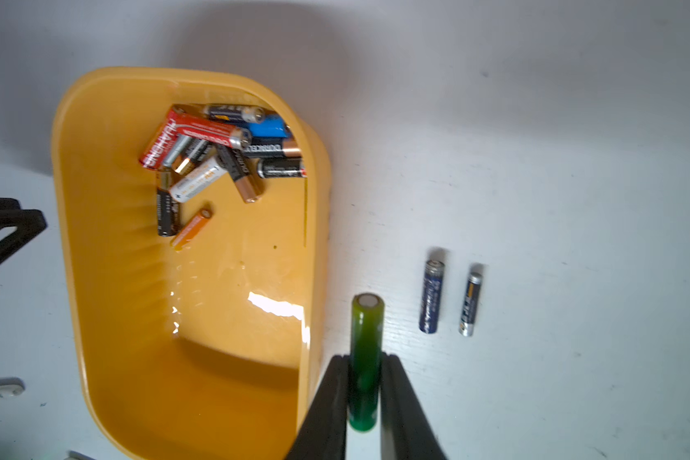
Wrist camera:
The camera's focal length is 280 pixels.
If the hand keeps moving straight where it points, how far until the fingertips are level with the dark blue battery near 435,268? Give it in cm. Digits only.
8.9

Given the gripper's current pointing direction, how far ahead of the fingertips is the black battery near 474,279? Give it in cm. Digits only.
8.6

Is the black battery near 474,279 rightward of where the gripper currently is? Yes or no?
Yes.

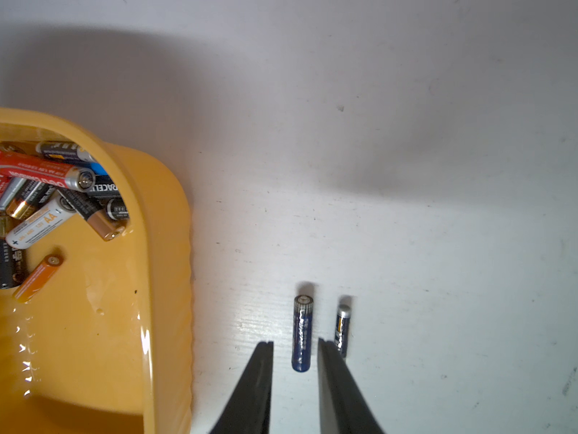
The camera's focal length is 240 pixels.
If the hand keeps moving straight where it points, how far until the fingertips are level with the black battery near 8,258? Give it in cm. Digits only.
7.4

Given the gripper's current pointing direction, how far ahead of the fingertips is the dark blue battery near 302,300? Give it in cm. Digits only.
5.9

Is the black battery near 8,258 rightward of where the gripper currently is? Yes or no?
No.

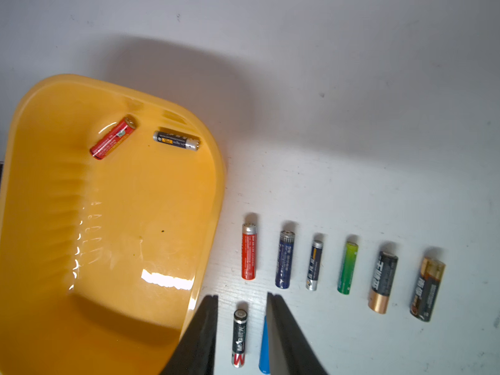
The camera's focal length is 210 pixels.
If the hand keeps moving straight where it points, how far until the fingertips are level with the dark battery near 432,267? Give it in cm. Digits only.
6.7

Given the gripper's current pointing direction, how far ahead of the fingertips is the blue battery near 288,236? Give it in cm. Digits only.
8.5

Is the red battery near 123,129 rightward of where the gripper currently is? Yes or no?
No.

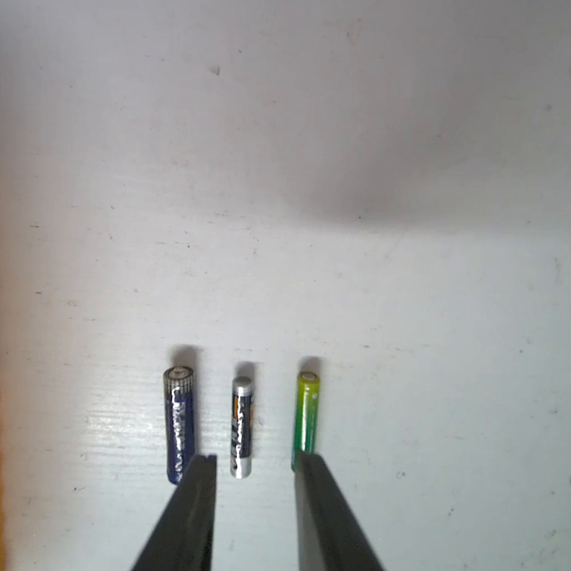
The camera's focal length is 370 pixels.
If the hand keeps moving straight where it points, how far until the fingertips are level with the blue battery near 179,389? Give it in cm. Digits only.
5.4

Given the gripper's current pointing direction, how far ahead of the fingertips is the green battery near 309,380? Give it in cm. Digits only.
6.0

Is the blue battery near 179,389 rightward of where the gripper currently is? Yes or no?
No.

